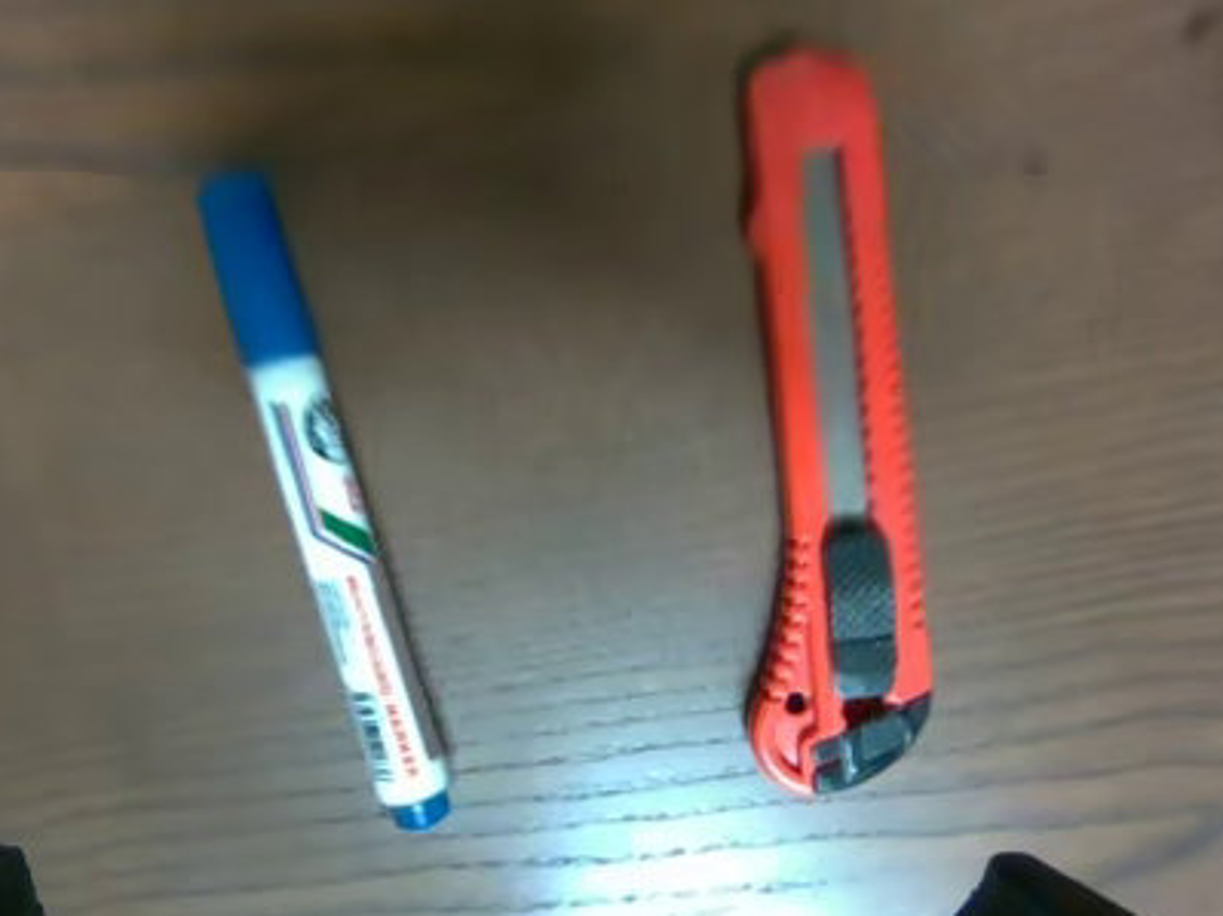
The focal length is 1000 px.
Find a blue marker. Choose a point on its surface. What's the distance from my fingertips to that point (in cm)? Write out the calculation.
Where the fingertips would meet: pixel (482, 905), depth ≈ 9.5 cm
Blue marker: pixel (323, 556), depth ≈ 19.9 cm
Ahead = object depth − fingertip depth = 19.9 − 9.5 = 10.4 cm
Right of the fingertips ≈ -3.3 cm
Down from the fingertips ≈ -3.3 cm
Straight-line distance = √(ahead² + right² + down²) = √(10.4² + (-3.3)² + (-3.3)²) = 11.4 cm
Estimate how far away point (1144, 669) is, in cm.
20.9
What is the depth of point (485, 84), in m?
0.199
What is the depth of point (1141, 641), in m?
0.208
